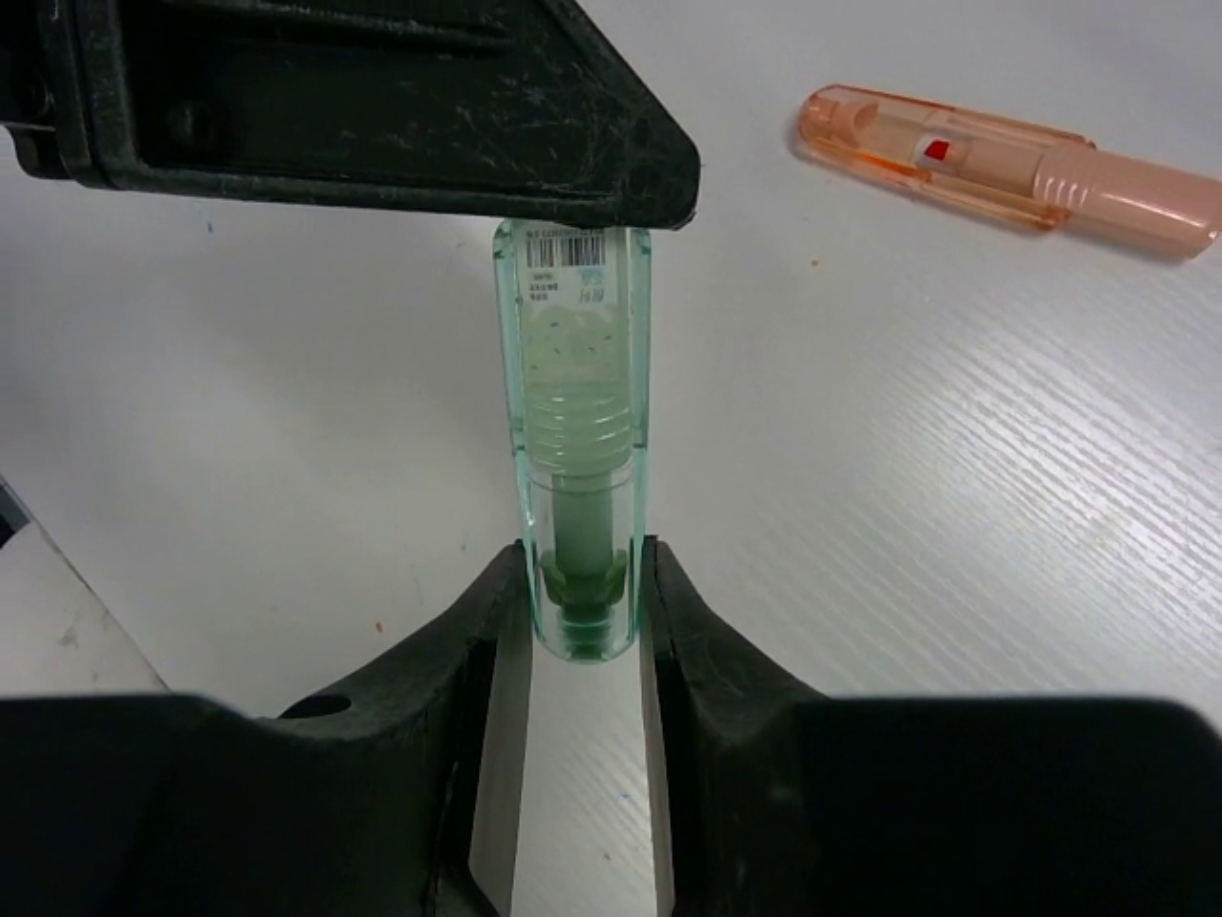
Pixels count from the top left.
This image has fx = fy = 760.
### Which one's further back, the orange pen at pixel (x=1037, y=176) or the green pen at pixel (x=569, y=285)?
The orange pen

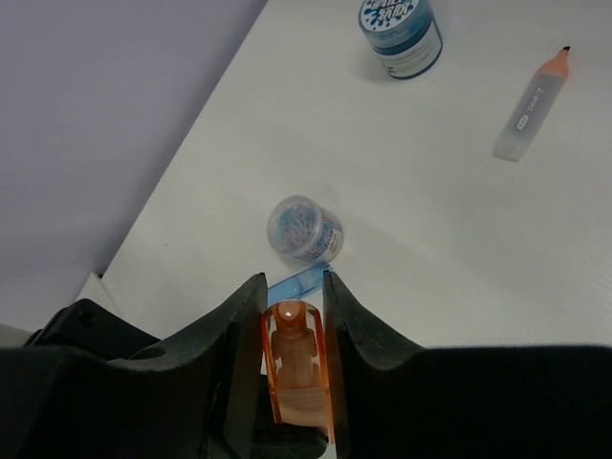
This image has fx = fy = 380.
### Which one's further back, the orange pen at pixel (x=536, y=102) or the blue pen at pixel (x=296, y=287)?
The blue pen

